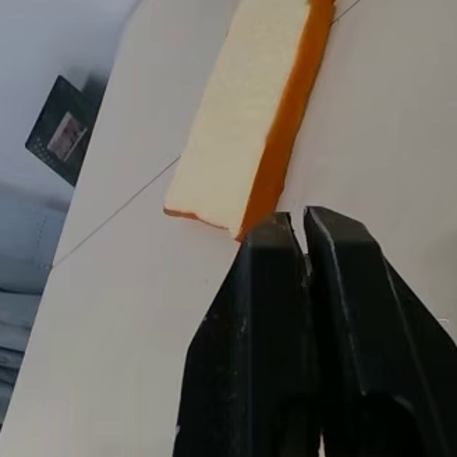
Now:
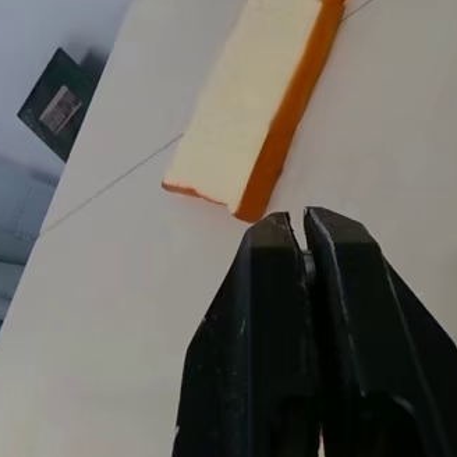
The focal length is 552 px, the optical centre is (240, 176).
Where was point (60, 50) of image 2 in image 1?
[61, 78]
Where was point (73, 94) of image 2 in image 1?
[77, 120]
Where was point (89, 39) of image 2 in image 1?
[89, 64]
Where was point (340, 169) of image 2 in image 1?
[343, 182]
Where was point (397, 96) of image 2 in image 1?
[397, 98]
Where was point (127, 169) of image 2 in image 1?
[131, 193]
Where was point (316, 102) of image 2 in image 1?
[313, 111]
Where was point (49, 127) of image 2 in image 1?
[57, 155]
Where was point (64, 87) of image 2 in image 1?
[68, 113]
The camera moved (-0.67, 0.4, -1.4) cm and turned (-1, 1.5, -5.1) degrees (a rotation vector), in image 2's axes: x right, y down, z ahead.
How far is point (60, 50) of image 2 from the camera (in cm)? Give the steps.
In image 1: (61, 78)
Lens distortion: small
With the camera's turn undone = (61, 78) rotated by (1, -1.5, 5.1) degrees = (54, 51)
Shift in x = 54 - 60 = -6 px, too small to triangulate
Depth by eye ≈ 95.1 cm
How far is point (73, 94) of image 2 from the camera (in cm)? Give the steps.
In image 1: (77, 120)
Lens distortion: small
With the camera's turn undone = (77, 120) rotated by (1, -1.5, 5.1) degrees = (67, 95)
Shift in x = 67 - 73 = -6 px, too small to triangulate
Depth by eye ≈ 102.9 cm
